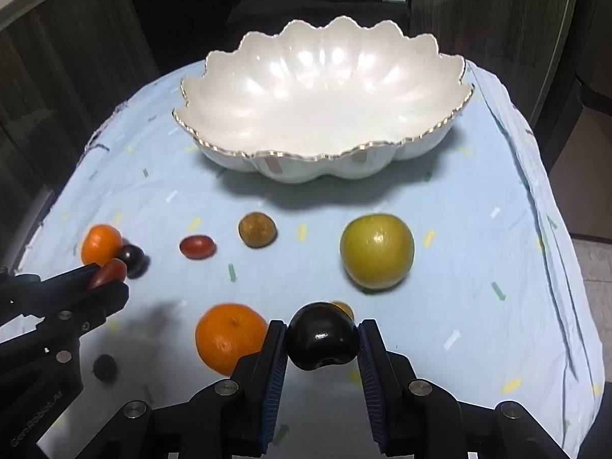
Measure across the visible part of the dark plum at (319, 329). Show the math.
Physical size ≈ 2.5 cm
Endpoints: (315, 302), (326, 365)
Size in pixels = sqrt((326 - 315)^2 + (365 - 302)^2) = 64 px
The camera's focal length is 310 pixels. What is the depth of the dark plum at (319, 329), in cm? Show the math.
Distance from the camera = focal length * physical size / size in pixels = 310 * 2.5 / 64 = 12.1 cm
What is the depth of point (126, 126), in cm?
35.7
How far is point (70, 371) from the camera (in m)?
0.080
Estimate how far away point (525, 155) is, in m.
0.258
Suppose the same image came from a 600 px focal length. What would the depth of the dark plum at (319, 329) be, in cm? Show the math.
Distance from the camera = focal length * physical size / size in pixels = 600 * 2.5 / 64 = 23.4 cm
